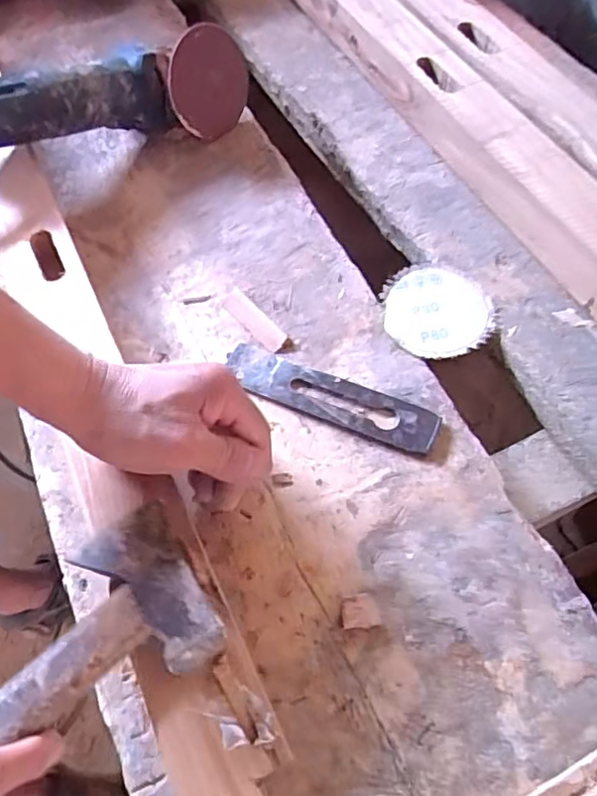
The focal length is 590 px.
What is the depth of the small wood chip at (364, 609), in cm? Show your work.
Opposite edges: (340, 616), (381, 616)
Actual size ~ 2.6 cm
Apparent size = 381 - 340 = 41 px
Depth = focal length * actual size / apparent size = 590 * 2.6 / 41 = 37.4 cm
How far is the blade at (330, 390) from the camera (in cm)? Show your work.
Opposite edges: (227, 361), (437, 437)
Actual size ~ 17.3 cm
Apparent size = sqrt((437 - 227)**2 + (437 - 361)**2) = 223 px
Depth = focal length * actual size / apparent size = 590 * 17.3 / 223 = 45.8 cm
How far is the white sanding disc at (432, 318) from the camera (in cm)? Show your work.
Opposite edges: (382, 315), (496, 315)
Actual size ~ 9.6 cm
Apparent size = 496 - 382 = 114 px
Depth = focal length * actual size / apparent size = 590 * 9.6 / 114 = 49.7 cm
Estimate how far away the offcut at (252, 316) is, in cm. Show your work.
Opposite edges: (227, 293), (283, 349)
Actual size ~ 6.6 cm
Apparent size = sqrt((283 - 227)**2 + (349 - 293)**2) = 79 px
Depth = focal length * actual size / apparent size = 590 * 6.6 / 79 = 49.3 cm
